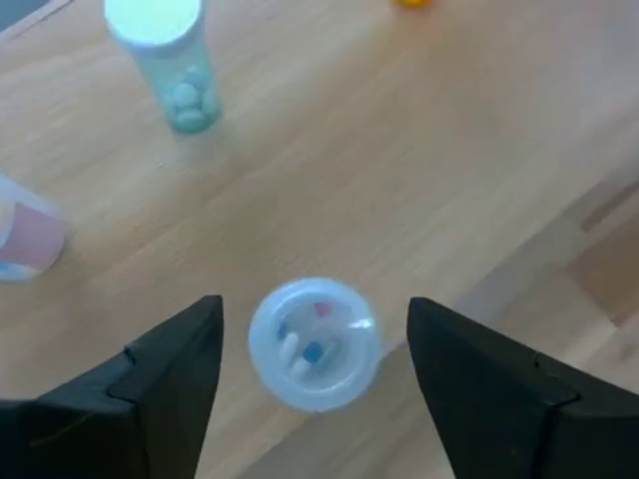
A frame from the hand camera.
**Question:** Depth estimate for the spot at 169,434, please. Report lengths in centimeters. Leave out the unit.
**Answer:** 6.6

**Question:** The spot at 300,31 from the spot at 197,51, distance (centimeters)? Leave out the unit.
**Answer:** 6.8

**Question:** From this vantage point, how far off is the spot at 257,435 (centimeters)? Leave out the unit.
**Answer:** 14.8

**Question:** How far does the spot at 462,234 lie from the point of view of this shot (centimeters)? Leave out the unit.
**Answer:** 16.9

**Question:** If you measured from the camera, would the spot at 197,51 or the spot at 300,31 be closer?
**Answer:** spot at 197,51

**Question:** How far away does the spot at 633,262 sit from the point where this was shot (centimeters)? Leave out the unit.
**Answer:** 22.7

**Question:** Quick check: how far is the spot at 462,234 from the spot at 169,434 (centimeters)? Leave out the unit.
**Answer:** 13.3

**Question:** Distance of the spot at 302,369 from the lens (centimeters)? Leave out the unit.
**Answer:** 10.3

